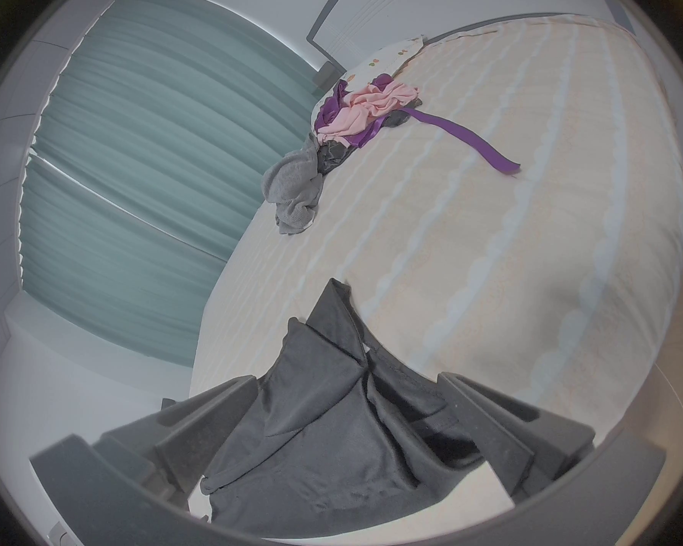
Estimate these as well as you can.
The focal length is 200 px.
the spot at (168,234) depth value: 1.3 m
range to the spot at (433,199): 0.2 m
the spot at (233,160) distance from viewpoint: 1.3 m
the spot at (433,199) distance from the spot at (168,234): 1.9 m
